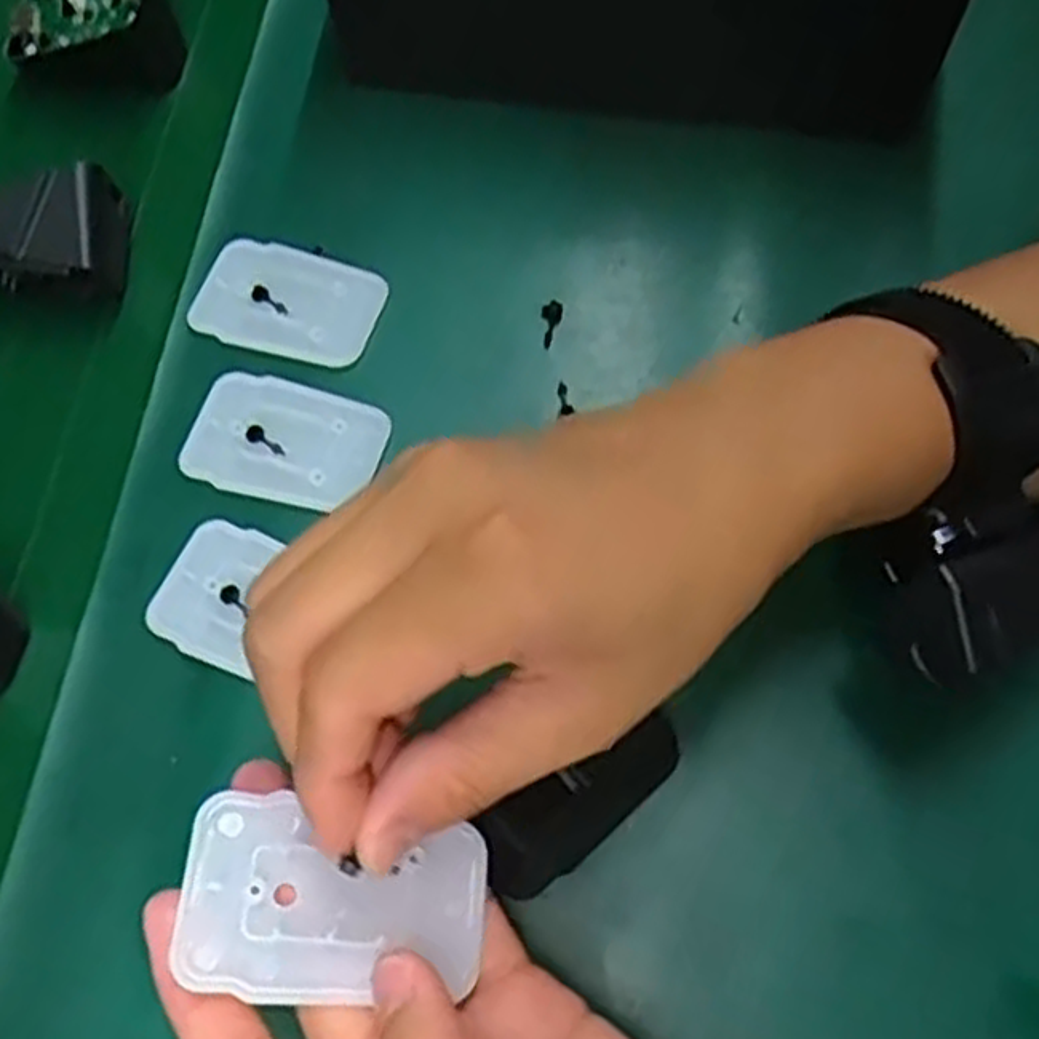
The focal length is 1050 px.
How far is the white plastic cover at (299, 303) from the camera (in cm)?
39.4
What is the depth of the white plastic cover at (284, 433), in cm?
37.1
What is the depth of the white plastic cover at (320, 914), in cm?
24.5
